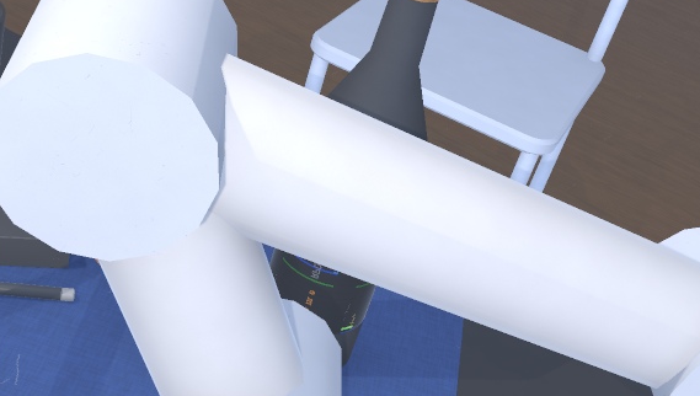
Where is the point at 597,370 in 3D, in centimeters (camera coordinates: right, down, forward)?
(19.4, 13.6, 90.5)

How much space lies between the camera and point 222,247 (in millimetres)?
512

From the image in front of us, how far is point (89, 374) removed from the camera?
2.461 feet

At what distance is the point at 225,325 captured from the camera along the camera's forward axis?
0.527 metres

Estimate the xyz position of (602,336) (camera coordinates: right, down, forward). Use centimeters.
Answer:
(12.9, 7.1, 58.9)

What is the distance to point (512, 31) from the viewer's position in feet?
6.976

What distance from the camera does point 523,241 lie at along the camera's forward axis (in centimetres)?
55.4

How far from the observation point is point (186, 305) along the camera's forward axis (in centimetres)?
51.5

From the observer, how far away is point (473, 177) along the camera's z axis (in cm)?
54.9

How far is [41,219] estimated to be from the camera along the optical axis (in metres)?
0.468

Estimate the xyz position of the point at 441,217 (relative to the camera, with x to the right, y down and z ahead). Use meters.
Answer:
(0.042, 0.009, 0.532)

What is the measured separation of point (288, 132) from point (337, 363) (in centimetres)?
18.3

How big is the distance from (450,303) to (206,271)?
0.127 metres

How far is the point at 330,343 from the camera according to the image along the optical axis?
63.1 cm
